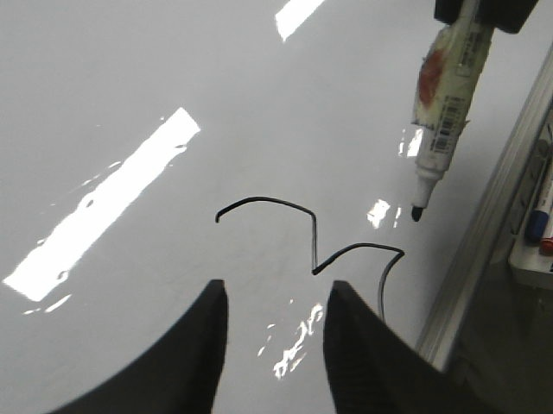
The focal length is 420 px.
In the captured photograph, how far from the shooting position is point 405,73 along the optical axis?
0.357 metres

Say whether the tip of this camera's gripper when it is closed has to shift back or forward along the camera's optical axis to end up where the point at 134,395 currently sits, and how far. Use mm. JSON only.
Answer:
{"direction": "back", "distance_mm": 51}

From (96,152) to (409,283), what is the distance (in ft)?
0.718

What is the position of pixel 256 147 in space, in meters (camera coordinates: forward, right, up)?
(0.300, -0.015, 0.030)

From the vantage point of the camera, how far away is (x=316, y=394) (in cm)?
23.4

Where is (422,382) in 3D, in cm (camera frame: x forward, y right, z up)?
(7.1, 2.4, -3.2)

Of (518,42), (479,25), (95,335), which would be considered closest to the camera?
(479,25)

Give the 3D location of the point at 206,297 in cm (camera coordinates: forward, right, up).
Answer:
(11.3, -1.9, -2.8)

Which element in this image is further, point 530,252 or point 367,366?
point 530,252

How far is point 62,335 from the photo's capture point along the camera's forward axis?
0.746 feet

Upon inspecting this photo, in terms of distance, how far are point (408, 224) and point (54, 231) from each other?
22.3cm

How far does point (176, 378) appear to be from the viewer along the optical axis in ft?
0.287

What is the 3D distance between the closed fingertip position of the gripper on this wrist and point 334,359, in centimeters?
2.5

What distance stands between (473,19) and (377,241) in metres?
0.151

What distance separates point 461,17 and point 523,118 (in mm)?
212

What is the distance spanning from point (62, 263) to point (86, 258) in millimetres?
13

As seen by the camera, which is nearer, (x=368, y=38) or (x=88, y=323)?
(x=88, y=323)

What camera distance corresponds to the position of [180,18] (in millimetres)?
345

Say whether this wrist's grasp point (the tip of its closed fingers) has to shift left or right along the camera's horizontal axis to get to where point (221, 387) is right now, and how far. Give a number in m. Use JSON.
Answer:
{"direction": "left", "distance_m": 0.029}

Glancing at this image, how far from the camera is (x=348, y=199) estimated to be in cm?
29.2

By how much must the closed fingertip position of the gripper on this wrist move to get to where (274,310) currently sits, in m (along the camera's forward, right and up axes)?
(0.135, -0.001, -0.038)

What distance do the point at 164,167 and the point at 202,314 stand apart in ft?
0.621

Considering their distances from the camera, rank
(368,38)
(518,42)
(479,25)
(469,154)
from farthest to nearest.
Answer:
(518,42), (368,38), (469,154), (479,25)

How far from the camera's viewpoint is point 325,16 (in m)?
0.376

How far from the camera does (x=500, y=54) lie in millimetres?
388

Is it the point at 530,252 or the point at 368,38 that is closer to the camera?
the point at 368,38

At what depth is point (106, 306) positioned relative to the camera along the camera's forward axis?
23.8 cm
